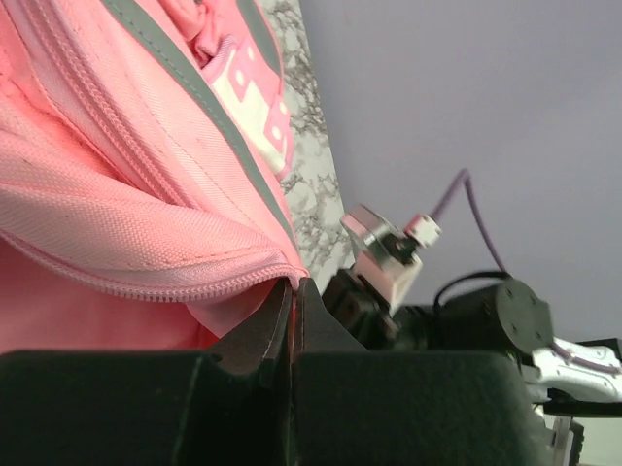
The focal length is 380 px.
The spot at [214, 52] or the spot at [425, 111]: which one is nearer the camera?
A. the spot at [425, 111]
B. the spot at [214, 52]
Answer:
B
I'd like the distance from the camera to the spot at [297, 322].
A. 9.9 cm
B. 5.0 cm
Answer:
A
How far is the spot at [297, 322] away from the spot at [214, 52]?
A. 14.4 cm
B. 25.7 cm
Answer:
B
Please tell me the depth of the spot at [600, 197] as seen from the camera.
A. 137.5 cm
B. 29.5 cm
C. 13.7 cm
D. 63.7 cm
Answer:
D
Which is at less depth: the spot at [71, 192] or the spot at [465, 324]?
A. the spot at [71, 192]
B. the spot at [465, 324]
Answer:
A
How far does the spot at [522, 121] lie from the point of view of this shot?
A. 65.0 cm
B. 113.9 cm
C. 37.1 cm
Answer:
A
